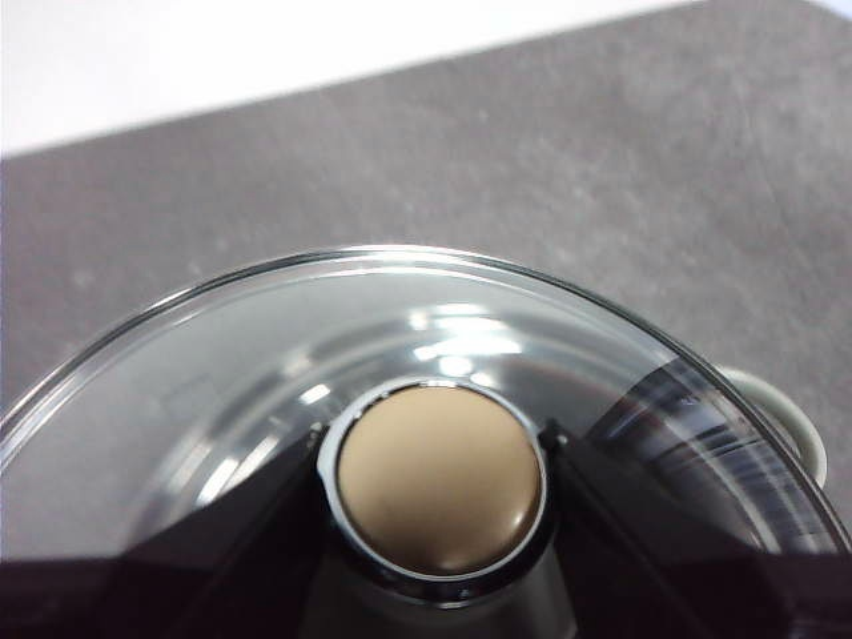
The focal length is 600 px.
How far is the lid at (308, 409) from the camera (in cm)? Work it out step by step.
True span ~ 19.7 cm
Opposite edges: (13, 409), (750, 409)
Span in pixels = 750 - 13 = 737 px
Distance = focal length * true span / span in pixels = 600 * 19.7 / 737 = 16.0 cm
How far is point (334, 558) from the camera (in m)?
0.101
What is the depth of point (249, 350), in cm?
17.7
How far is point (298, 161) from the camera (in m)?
0.552
